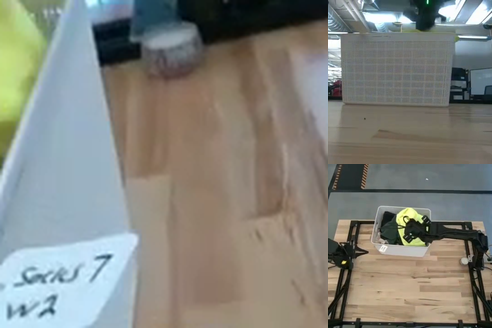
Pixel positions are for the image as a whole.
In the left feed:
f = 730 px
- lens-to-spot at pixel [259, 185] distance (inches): 23.3
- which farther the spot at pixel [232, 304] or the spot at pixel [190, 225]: spot at pixel [190, 225]
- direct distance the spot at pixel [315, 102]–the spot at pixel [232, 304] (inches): 10.0
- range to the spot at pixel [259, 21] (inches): 31.9
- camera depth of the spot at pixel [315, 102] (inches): 26.5
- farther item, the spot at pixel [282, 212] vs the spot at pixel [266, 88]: spot at pixel [266, 88]
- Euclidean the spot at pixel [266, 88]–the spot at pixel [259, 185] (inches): 6.1
